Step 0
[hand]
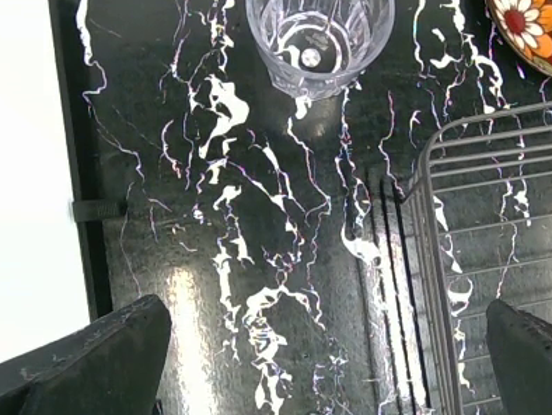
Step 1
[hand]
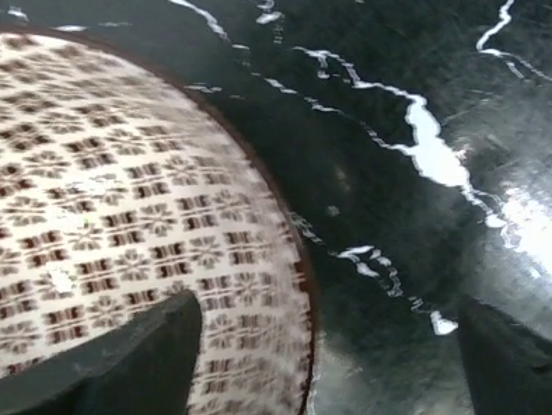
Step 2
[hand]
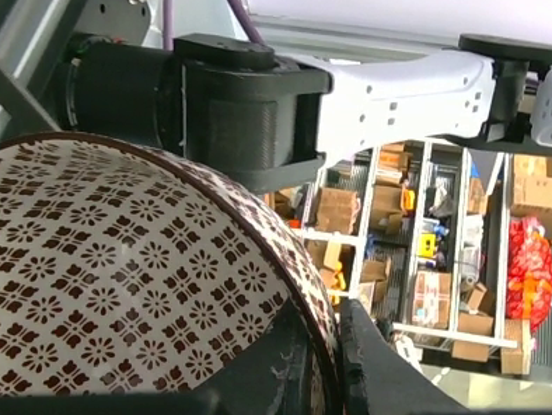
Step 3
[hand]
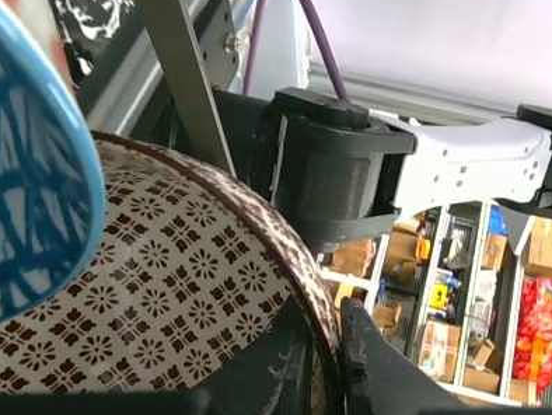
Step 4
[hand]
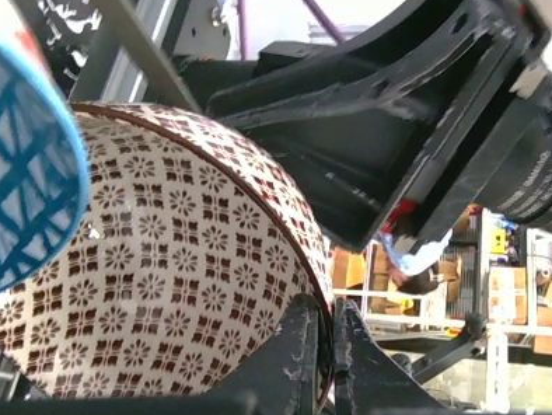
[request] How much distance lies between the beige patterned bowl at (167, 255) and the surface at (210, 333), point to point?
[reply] 2.9 cm
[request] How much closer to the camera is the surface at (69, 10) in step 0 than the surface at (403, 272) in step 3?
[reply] 359.9 cm
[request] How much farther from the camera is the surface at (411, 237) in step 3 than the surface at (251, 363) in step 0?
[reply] 366.1 cm
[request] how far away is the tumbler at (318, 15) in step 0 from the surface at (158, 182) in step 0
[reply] 16.3 cm
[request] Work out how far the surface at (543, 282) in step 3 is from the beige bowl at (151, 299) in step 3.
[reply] 399.3 cm
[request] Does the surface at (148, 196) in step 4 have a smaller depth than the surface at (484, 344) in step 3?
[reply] Yes
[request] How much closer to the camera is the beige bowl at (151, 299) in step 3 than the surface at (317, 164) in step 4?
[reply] 4.5 cm
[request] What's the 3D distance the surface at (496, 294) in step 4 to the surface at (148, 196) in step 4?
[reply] 360.8 cm
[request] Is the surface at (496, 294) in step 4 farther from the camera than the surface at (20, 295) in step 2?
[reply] Yes
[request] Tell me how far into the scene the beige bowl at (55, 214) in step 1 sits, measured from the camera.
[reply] 16.5 cm
